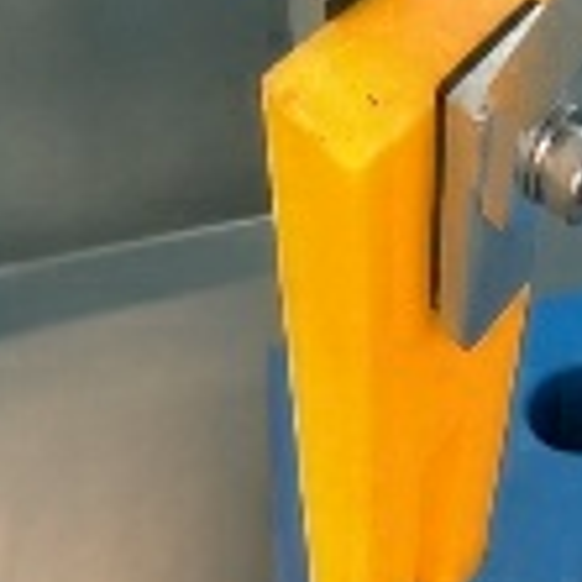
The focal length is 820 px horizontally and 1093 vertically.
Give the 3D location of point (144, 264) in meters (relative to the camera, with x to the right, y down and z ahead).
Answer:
(-0.075, -0.009, 0.437)

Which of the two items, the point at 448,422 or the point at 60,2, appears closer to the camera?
the point at 448,422

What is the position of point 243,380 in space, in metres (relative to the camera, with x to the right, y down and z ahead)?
(-0.022, 0.032, 0.388)

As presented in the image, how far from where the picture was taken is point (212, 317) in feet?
1.35

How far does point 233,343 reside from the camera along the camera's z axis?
401 mm

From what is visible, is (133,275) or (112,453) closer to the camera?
(112,453)

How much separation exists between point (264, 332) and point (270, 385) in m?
0.08

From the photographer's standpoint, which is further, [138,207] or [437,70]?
[138,207]

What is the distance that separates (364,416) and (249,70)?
28.4cm

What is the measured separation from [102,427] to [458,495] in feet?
0.74

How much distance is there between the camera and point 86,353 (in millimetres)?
409

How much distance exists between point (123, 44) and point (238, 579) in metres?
0.20

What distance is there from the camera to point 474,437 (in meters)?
0.18

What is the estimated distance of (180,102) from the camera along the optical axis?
417 mm

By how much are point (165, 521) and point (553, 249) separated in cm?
21.3

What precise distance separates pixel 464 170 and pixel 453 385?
0.05m

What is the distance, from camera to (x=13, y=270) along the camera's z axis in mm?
447

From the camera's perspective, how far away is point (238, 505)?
1.156 ft

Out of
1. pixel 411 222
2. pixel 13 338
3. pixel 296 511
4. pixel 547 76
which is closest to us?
pixel 547 76

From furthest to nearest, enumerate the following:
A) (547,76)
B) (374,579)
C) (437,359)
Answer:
(374,579) > (437,359) > (547,76)

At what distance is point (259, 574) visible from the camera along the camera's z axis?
0.33m

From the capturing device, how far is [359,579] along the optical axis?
0.595ft

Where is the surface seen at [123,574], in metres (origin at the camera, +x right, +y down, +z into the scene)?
(-0.070, 0.089, 0.342)
